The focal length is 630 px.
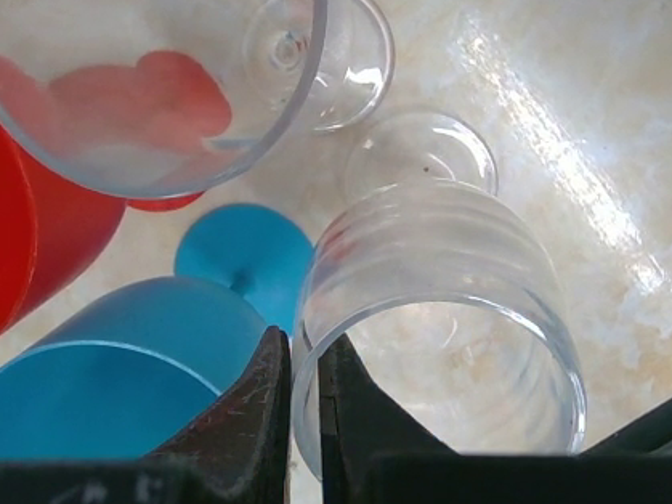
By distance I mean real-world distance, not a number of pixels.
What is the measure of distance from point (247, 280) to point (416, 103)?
0.118 m

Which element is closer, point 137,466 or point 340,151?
point 137,466

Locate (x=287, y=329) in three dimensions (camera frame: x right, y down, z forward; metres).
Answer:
(-0.024, 0.039, 0.319)

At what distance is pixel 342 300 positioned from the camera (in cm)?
13.4

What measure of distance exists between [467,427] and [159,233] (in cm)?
20.5

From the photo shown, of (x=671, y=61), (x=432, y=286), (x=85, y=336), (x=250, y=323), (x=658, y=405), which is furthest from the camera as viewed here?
(x=658, y=405)

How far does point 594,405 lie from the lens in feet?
1.046

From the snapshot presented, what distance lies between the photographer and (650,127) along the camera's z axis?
281 mm

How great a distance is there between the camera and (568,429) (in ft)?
0.459

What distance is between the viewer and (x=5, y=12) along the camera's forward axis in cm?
9.0

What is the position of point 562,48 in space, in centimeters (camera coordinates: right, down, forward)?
(9.9, -8.9, 27.6)

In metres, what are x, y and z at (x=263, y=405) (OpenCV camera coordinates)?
(-0.011, 0.023, 0.096)

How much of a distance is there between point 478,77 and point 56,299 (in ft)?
0.787

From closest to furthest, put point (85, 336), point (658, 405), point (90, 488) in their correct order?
point (90, 488), point (85, 336), point (658, 405)

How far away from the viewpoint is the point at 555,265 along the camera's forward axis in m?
0.302

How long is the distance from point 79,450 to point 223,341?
0.085 meters

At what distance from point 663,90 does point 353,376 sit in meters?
0.237

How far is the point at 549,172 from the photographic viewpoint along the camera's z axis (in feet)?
0.952

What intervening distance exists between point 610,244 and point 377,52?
0.141m

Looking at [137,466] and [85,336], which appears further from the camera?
[85,336]

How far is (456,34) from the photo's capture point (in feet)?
0.912

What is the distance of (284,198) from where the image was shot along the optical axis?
0.305 metres

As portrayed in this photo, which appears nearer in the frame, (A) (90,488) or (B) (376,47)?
(A) (90,488)
